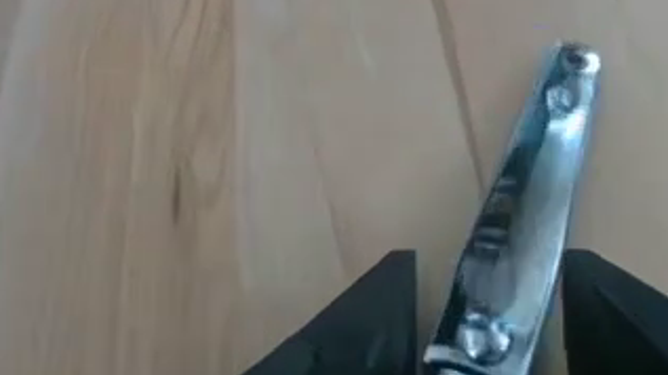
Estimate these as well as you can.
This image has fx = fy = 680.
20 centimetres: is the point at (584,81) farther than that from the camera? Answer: No.
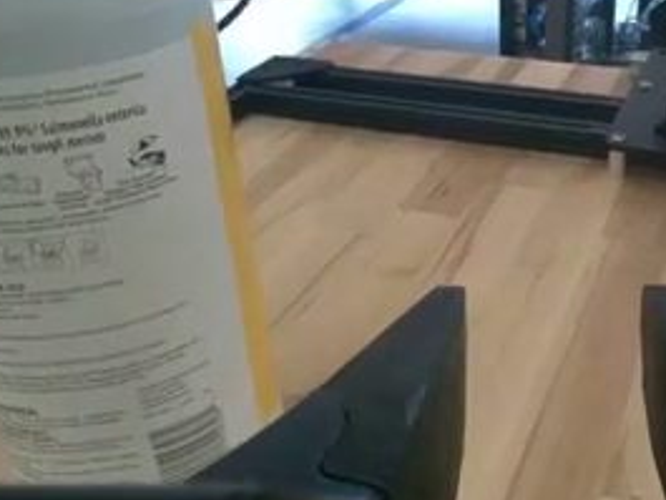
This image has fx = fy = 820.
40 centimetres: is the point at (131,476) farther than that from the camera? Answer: No.
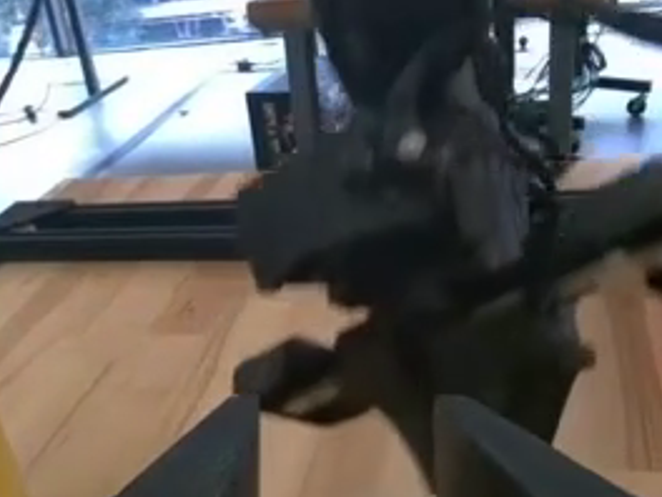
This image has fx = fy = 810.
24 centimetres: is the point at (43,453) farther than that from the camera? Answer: Yes.
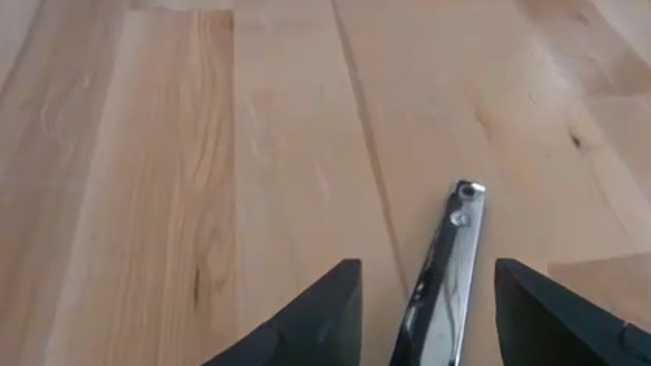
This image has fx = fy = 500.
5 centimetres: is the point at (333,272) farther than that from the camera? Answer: Yes.
